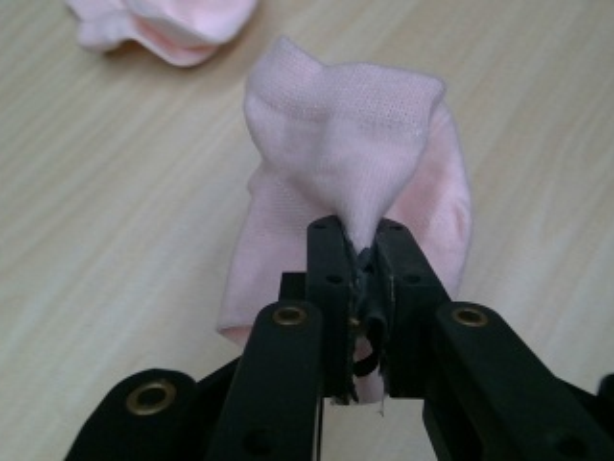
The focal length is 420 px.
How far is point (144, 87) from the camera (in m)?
0.22
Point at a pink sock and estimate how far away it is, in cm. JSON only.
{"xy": [181, 29], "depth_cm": 20.3}
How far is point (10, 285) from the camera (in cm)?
18.1
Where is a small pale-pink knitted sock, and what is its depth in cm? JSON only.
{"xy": [350, 123], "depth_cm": 10.9}
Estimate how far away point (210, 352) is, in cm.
17.4
